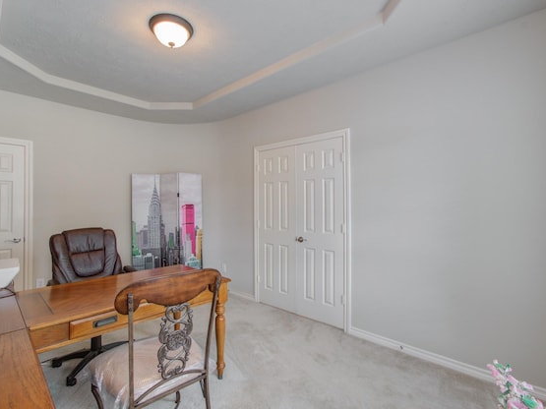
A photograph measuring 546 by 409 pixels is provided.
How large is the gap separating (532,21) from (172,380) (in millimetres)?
3221

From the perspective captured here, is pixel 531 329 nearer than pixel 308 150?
Yes

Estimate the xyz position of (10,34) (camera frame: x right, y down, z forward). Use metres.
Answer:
(-2.08, -1.34, 2.14)

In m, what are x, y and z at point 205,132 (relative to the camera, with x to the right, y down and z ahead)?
(-1.09, -1.16, 4.43)

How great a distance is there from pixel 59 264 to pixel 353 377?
8.90 ft

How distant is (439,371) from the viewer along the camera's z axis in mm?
2254

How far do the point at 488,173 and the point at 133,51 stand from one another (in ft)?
10.2

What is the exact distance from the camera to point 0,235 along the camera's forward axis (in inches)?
118

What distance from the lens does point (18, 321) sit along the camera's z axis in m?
1.31

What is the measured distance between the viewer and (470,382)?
2.11 meters

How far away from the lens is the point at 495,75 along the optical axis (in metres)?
2.13

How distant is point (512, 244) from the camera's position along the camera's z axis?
208 cm

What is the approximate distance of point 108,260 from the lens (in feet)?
9.33

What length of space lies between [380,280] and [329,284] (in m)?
0.56

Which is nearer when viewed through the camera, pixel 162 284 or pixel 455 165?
pixel 162 284

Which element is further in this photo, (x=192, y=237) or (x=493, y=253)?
(x=192, y=237)

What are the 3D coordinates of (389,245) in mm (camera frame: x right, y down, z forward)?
(1082, 381, 2648)

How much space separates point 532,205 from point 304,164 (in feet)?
6.45

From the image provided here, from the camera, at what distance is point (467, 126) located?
2.24m

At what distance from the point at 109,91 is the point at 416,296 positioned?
155 inches

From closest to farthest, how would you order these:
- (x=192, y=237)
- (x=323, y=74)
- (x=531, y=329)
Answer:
(x=531, y=329)
(x=323, y=74)
(x=192, y=237)

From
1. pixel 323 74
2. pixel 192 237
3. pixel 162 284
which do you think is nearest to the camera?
pixel 162 284

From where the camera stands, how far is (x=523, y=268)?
2.04 m
